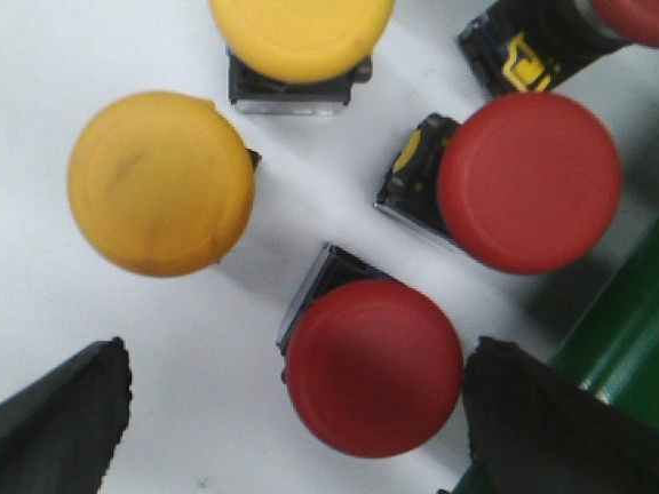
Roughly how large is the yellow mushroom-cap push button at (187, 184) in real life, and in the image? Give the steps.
True span ≈ 3.7 cm
Edges: (69, 184), (253, 184)
Span in the image = 253 - 69 = 184 px
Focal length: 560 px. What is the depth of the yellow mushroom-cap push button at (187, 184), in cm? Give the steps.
Distance = focal length × true span / span in the image = 560 × 3.7 / 184 = 11.3 cm
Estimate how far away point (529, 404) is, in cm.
9.3
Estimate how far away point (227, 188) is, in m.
0.115
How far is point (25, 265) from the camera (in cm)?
18.6
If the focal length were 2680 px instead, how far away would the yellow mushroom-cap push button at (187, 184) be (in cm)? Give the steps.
Distance = focal length × true span / span in the image = 2680 × 3.7 / 184 = 53.9 cm
